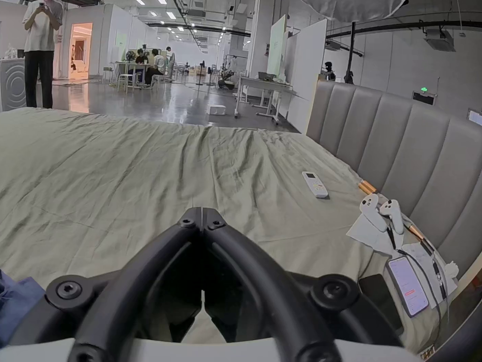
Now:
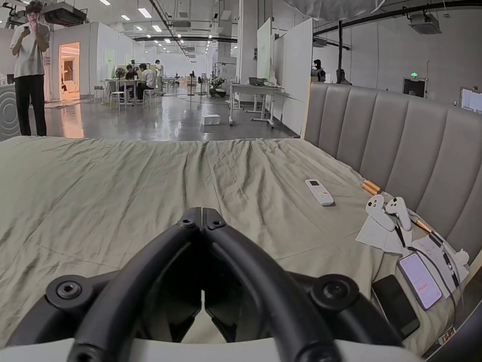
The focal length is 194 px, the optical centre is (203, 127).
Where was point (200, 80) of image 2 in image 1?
[210, 70]
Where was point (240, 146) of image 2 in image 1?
[242, 134]
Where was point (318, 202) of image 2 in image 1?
[312, 193]
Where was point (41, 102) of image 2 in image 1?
[49, 78]
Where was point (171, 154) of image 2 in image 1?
[172, 134]
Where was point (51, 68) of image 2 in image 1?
[62, 46]
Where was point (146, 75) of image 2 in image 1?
[158, 60]
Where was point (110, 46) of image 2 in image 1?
[122, 29]
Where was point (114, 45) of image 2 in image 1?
[127, 28]
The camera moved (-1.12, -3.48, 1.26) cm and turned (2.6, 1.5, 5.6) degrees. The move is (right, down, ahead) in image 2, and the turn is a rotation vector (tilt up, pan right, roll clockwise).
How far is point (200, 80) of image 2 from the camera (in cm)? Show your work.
Match in image 1: (210, 70)
Lens distortion: small
With the camera's turn undone = (210, 70) rotated by (-2.6, -1.5, -5.6) degrees = (200, 79)
Disparity in y = 79 − 80 = -1 px, too small to triangulate
Depth ≈ 703.2 cm
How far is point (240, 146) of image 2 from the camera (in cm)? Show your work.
Match in image 1: (242, 134)
Lens distortion: small
With the camera's turn undone = (242, 134) rotated by (-2.6, -1.5, -5.6) degrees = (238, 139)
Disparity in y = 139 − 146 = -7 px, too small to triangulate
Depth ≈ 96.1 cm
